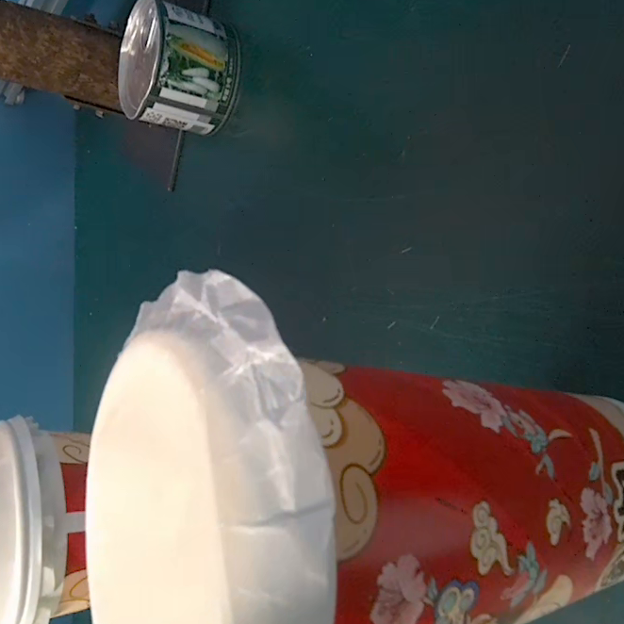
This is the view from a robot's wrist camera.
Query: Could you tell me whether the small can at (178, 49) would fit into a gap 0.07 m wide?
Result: No
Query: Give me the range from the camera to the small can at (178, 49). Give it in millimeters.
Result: It's about 419 mm away.
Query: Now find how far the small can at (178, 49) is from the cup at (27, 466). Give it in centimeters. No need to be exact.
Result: Straight line: 29 cm.
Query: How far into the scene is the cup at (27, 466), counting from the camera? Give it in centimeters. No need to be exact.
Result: Looks like 26 cm.
